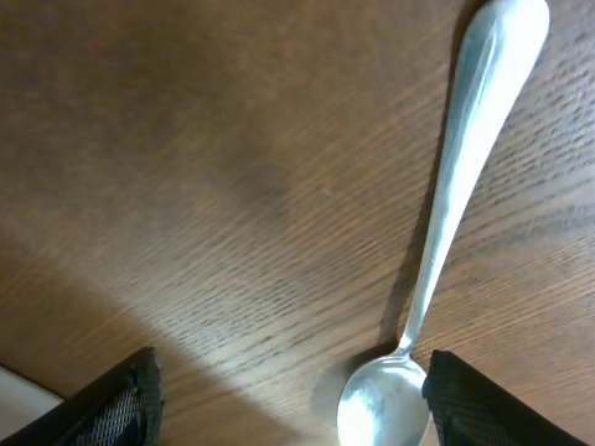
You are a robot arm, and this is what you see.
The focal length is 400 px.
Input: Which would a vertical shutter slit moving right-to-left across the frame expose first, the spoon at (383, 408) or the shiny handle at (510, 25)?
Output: The shiny handle
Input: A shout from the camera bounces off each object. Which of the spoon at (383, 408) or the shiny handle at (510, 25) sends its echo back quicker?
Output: The shiny handle
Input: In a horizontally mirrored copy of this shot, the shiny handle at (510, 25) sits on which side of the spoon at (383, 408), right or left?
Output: Left
